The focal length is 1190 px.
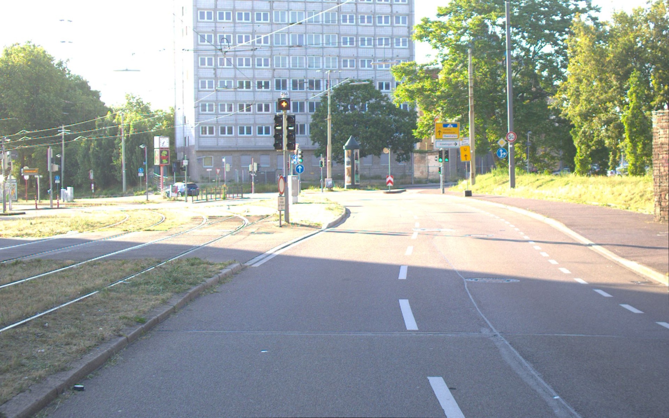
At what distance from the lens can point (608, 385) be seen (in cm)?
965

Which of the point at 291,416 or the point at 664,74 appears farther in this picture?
the point at 664,74

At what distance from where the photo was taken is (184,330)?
12.9 metres

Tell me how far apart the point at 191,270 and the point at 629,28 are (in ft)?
188

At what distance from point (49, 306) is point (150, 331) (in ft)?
8.12

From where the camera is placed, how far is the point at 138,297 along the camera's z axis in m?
15.2

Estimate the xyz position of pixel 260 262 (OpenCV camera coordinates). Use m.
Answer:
(-1.38, 1.11, 22.97)

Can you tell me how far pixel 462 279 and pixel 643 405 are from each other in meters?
10.7

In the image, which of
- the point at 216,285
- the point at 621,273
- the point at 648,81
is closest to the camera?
the point at 216,285

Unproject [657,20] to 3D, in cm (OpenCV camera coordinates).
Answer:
(2032, -1142, 7454)

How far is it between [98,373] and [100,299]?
6083 millimetres

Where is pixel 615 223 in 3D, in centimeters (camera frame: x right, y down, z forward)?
(888, 58, 3747)

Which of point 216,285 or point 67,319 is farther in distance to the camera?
point 216,285

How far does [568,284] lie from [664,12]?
59221 millimetres

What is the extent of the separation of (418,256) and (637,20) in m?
50.2

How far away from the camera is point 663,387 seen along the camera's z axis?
31.8 feet

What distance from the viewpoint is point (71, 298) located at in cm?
1512

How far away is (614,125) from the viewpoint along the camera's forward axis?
70.0 meters

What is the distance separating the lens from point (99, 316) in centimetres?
1321

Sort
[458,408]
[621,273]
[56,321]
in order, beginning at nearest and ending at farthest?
[458,408], [56,321], [621,273]

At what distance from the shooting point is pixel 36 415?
7758mm

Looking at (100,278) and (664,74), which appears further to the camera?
(664,74)

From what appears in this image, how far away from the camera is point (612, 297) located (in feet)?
56.7
